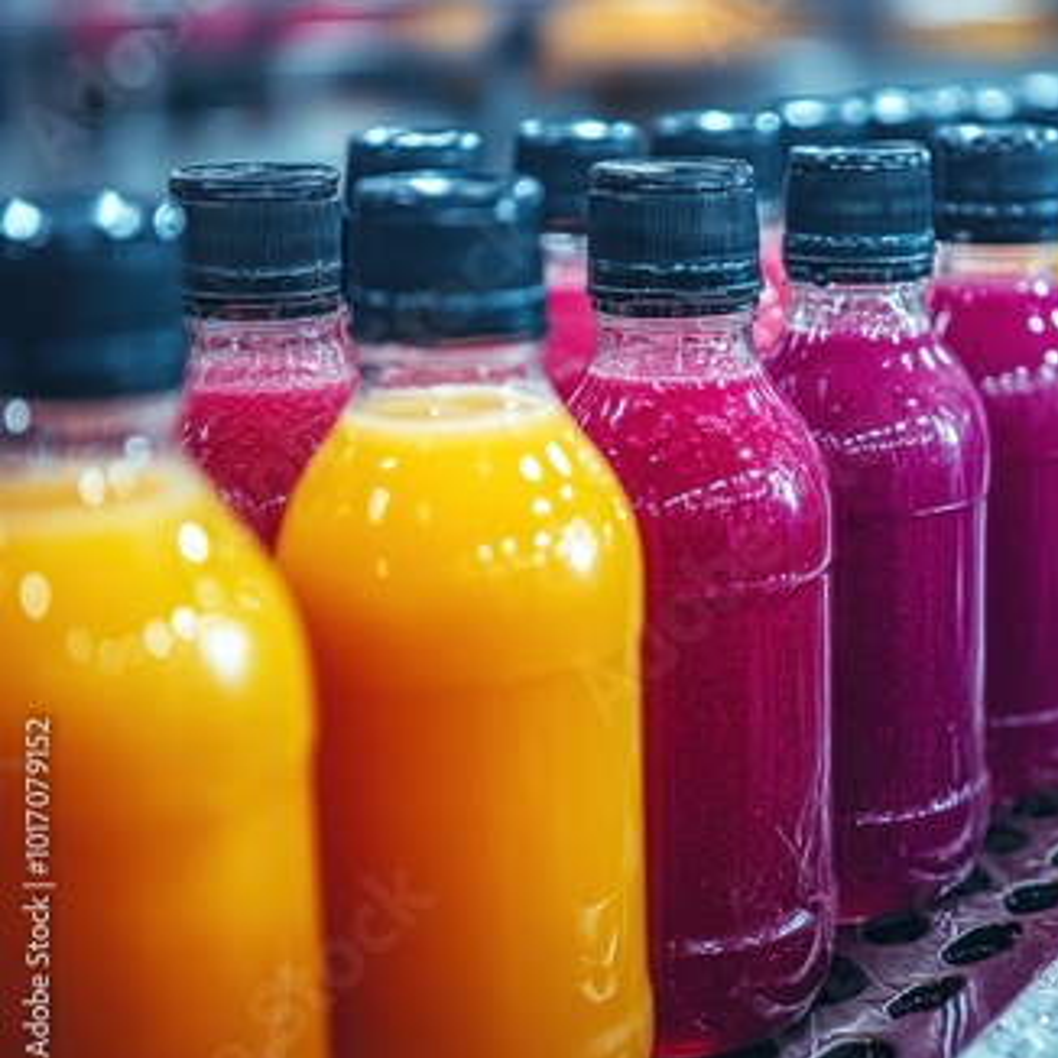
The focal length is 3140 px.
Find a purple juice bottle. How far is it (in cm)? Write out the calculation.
Pixel: (715, 602)
Edges: (676, 160), (761, 1036)
Size in the image = √((761 - 676)² + (1036 - 160)²) = 880 px
True size ≈ 19.0 cm
Distance from the camera = focal length × true size / size in the image = 3140 × 19.0 / 880 = 67.8 cm
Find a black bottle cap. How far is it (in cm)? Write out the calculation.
Pixel: (446, 258)
Edges: (348, 261), (540, 251)
Size in the image = √((540 - 348)² + (261 - 251)²) = 192 px
True size ≈ 3.7 cm
Distance from the camera = focal length × true size / size in the image = 3140 × 3.7 / 192 = 60.5 cm
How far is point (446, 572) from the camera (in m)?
0.603
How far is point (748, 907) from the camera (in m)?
0.688
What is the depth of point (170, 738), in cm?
56.5
